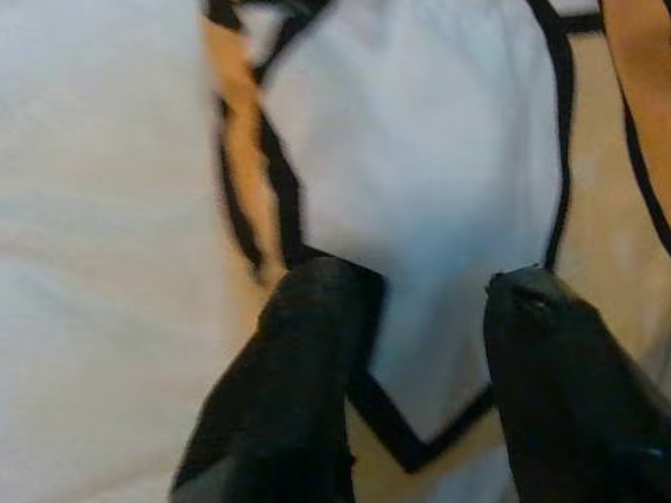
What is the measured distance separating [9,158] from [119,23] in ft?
0.126

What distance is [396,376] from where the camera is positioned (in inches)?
4.30

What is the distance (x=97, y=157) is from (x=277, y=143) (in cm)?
4.2

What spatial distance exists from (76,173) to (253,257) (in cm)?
4.4

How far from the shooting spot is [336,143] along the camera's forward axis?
0.110 m

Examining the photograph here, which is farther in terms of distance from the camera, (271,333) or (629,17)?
(629,17)

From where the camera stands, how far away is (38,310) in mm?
120

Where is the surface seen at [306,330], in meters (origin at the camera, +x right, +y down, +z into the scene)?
(-0.004, 0.010, 0.073)

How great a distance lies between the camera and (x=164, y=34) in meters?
0.129

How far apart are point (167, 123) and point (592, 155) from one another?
108mm

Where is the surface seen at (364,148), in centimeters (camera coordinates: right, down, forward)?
(0.6, -2.0, 11.0)

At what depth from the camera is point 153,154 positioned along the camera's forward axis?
0.124 meters

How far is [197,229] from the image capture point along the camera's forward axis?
120 mm

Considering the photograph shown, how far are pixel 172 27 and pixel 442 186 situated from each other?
7.0 centimetres

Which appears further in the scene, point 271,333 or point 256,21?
point 256,21

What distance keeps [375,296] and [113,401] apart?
0.058m

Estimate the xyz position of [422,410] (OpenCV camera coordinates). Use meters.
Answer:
(0.017, 0.032, 0.112)

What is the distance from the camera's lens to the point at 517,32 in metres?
0.132

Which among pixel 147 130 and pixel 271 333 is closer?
pixel 271 333

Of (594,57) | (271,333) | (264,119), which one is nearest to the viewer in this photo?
(271,333)

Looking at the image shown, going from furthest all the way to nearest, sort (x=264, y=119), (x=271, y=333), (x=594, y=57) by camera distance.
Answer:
1. (x=594, y=57)
2. (x=264, y=119)
3. (x=271, y=333)

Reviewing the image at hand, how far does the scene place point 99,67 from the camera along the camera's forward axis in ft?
0.424

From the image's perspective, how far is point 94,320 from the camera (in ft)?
0.393
